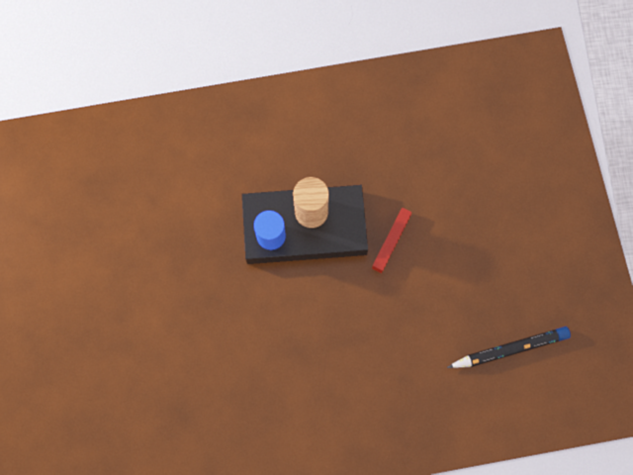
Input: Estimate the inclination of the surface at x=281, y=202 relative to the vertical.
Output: 90°.
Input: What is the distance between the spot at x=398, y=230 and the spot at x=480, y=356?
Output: 14.3 centimeters.
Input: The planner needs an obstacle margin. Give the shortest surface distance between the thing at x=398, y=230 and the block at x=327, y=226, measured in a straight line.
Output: 1.0 centimeters.
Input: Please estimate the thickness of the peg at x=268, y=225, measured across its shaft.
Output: 2.7 centimeters.
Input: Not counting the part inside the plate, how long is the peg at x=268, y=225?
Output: 3.8 centimeters.
